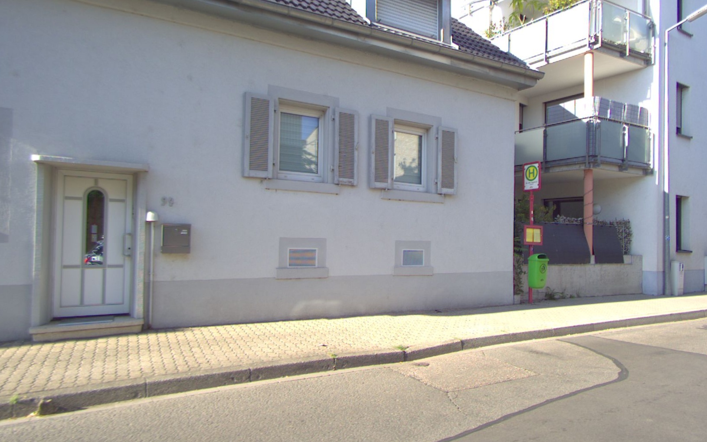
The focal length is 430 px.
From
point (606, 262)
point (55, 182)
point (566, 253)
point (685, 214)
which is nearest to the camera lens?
point (55, 182)

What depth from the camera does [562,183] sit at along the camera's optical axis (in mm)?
13605

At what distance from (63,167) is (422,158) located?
5.90 metres

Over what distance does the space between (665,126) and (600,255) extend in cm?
427

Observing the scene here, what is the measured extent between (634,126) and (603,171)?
1.49 metres

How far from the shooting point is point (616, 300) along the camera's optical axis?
8.89 meters

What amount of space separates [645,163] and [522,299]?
6.45 meters

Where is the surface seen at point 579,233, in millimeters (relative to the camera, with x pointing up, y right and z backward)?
(-307, 5854, -10993)

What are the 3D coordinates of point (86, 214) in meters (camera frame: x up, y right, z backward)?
(0.09, -3.69, -5.94)

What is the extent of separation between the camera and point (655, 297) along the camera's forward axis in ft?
31.0

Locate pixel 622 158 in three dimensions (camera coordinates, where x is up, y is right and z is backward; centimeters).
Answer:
(157, 706, -1121)

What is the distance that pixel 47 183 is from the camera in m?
5.69

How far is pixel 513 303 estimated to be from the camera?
7959 mm

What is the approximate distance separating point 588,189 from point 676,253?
2.98 metres

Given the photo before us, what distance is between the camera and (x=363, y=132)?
24.8ft

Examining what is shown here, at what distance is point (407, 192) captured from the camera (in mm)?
8008

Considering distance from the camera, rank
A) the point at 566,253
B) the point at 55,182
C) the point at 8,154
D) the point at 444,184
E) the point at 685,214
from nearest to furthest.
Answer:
the point at 8,154
the point at 55,182
the point at 444,184
the point at 566,253
the point at 685,214

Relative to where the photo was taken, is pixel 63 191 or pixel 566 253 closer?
pixel 63 191

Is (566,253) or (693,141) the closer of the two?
(566,253)

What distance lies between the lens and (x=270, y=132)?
22.4 feet

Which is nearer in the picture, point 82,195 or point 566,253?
point 82,195

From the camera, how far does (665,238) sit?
39.5 ft

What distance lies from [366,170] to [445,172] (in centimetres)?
176
